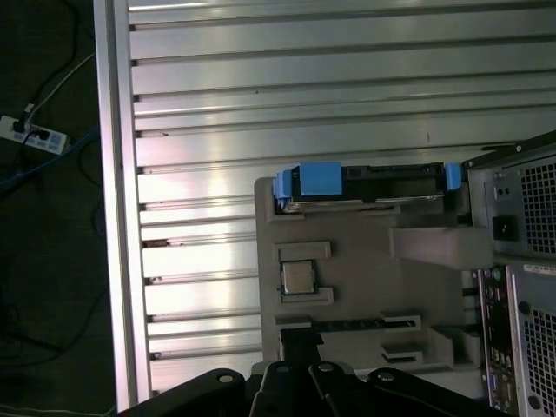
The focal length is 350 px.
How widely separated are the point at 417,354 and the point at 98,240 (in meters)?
1.126

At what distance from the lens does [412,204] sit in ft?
1.213

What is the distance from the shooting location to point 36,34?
3.957 ft

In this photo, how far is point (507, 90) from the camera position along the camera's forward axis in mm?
386

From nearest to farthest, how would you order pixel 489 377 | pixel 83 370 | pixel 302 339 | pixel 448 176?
1. pixel 302 339
2. pixel 448 176
3. pixel 489 377
4. pixel 83 370

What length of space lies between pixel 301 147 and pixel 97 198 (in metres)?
1.032

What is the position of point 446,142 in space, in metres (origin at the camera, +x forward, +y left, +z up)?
(0.381, -0.190, 0.078)

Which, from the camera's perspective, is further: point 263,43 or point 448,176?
point 263,43

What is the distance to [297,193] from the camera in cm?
21.7

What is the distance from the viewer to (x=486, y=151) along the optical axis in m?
0.383

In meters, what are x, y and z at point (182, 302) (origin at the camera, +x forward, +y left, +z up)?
(0.368, 0.100, -0.096)

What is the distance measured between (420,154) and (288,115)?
0.495 feet

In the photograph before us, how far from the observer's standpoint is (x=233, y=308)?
0.368 metres

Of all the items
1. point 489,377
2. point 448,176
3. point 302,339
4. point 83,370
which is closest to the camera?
point 302,339

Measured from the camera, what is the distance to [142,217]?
37.0cm

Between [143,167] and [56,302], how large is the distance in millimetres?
1060

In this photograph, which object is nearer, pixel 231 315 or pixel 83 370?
pixel 231 315

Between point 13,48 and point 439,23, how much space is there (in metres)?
1.423

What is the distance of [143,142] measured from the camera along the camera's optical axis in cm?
37.4

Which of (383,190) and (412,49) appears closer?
(383,190)

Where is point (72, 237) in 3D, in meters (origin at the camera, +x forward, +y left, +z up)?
(1.176, 0.700, -0.086)

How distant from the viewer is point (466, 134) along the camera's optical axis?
1.254ft

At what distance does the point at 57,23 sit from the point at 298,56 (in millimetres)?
1254
